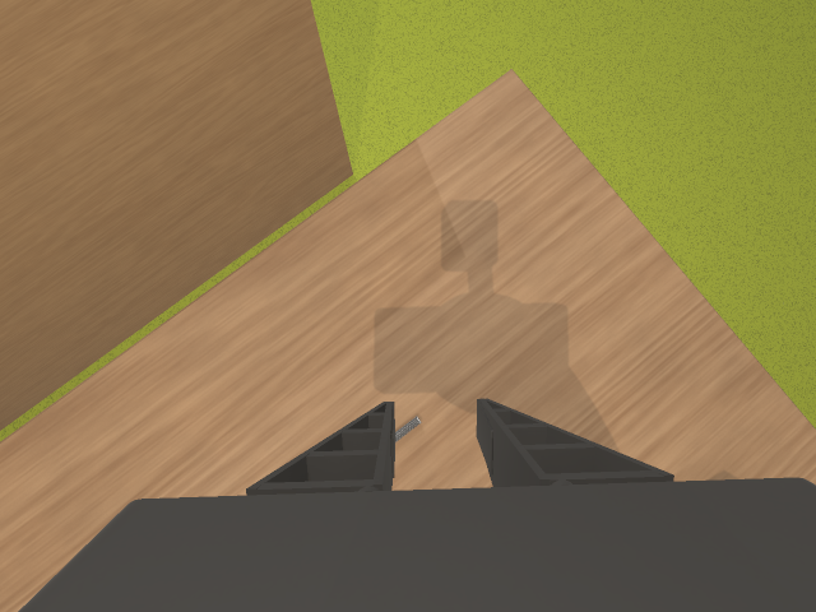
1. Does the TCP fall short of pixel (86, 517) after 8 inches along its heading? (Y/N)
N.
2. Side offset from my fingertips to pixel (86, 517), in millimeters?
214 millimeters left.
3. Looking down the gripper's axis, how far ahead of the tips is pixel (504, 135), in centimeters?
16.9 centimeters.
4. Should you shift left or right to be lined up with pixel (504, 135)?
Right.
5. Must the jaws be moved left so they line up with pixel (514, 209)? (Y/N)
N.
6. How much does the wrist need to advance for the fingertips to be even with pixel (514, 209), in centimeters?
15.3 centimeters.
